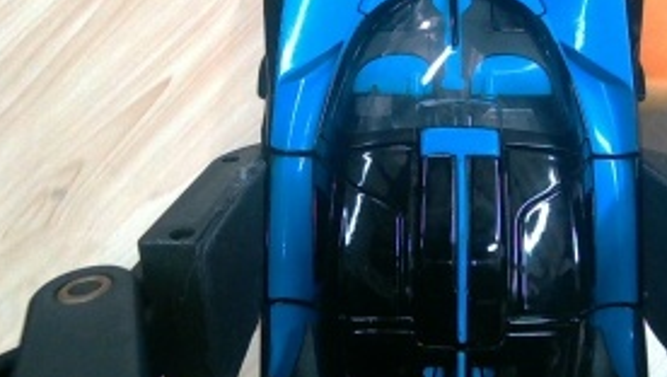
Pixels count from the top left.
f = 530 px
How far is the surface at (141, 122) to the surface at (158, 39)? [cm] -> ~5.6 centimeters
Let me know the depth of the surface at (3, 10). [cm] -> ~37.7 centimeters
Compute the norm of the vector from the surface at (223, 15) to the surface at (206, 3). [cm] -> ~1.5 centimeters
Judging from the image, how far is the surface at (73, 218) from the surface at (90, 189)? [cm] -> ~1.9 centimeters
Please verify whether the lens is less than 20 centimeters from the surface at (206, 3). -> No
Say the depth of the surface at (223, 15). [cm] -> ~34.2 centimeters
camera to the surface at (141, 122) distance pls
[cm] -> ~33.5 centimeters
the depth at the surface at (73, 218)? [cm] -> ~32.8 centimeters
